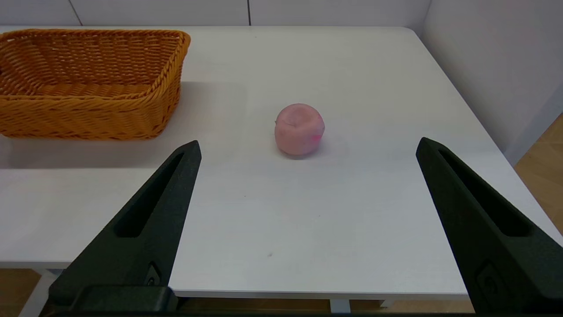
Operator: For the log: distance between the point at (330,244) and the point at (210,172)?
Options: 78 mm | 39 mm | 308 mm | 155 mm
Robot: 155 mm
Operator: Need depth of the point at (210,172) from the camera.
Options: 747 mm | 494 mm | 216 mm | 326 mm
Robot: 326 mm
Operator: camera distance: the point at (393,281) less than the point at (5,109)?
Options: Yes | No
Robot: Yes
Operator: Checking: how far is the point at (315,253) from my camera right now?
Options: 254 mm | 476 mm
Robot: 254 mm
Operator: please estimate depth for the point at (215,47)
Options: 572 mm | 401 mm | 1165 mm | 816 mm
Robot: 572 mm
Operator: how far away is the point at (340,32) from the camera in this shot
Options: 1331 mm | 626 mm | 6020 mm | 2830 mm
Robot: 626 mm
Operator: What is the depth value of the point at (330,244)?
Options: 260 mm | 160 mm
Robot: 260 mm
